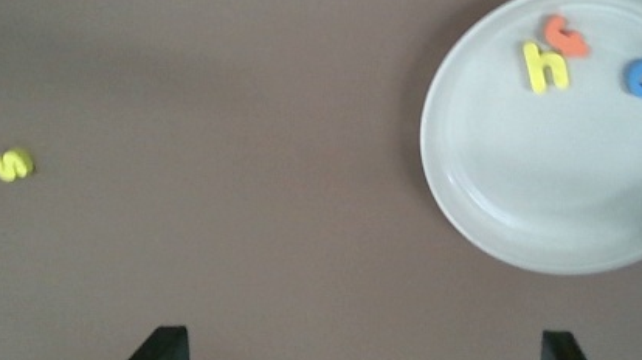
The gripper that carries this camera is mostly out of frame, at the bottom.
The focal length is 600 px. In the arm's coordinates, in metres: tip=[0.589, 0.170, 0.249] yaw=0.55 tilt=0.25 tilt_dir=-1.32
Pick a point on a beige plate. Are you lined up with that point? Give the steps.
Beige plate: at (582, 200)
Where the gripper would land: (417, 84)
Offset right in the picture ≈ 0.114 m
Offset up in the picture ≈ -0.083 m
Picture right, in the arm's axes = (cos(yaw), sin(yaw)) = (cos(0.55), sin(0.55)) = (0.853, 0.523)
Picture up, in the arm's axes = (-sin(yaw), cos(yaw)) = (-0.523, 0.853)
Move = offset right × picture right + offset up × picture up = 0.114 × (0.853, 0.523) + (-0.083) × (-0.523, 0.853) = (0.141, -0.011) m
New position = tip + move = (0.589, 0.170) + (0.141, -0.011) = (0.730, 0.159) m
Length of the move = √(0.141² + (-0.011)²) = 0.141 m
Lined up (within 0.02 m)? 0.141 ≥ 0.02, so no
